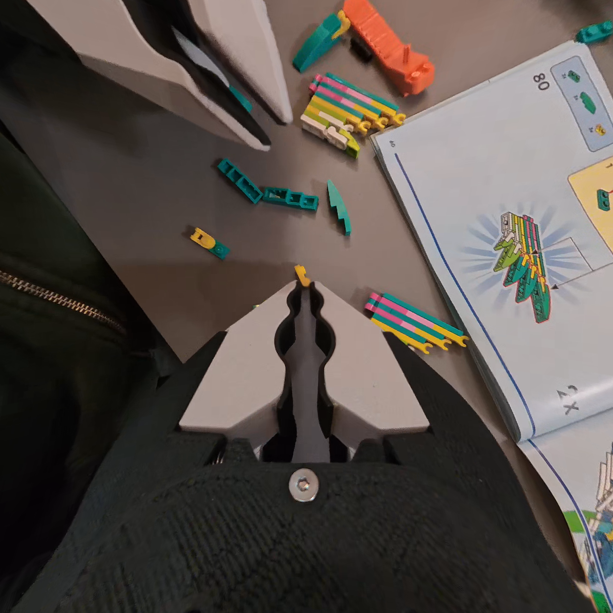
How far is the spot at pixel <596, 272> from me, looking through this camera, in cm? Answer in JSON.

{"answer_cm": 14.0}

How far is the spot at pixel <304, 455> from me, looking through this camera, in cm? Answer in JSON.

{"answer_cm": 15.5}

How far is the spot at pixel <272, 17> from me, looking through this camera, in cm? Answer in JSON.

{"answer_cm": 16.3}

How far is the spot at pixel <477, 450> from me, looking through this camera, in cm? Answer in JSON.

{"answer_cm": 5.9}

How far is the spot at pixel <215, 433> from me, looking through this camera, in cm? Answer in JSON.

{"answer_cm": 6.4}

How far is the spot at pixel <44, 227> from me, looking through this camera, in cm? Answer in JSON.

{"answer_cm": 15.1}

